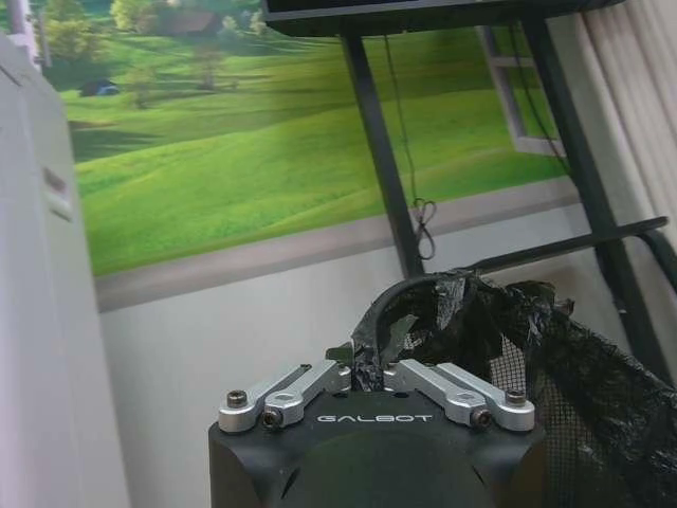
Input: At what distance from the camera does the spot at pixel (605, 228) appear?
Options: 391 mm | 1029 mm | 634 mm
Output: 1029 mm
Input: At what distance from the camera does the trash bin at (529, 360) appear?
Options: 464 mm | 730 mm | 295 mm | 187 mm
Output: 295 mm
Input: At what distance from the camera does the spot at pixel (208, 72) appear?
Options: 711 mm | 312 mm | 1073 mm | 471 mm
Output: 1073 mm
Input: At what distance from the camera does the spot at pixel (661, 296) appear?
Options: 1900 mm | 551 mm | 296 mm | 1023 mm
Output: 1023 mm
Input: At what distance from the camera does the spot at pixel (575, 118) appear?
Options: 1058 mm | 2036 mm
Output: 1058 mm
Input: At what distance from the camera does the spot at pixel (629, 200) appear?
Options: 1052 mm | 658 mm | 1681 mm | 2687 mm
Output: 1052 mm
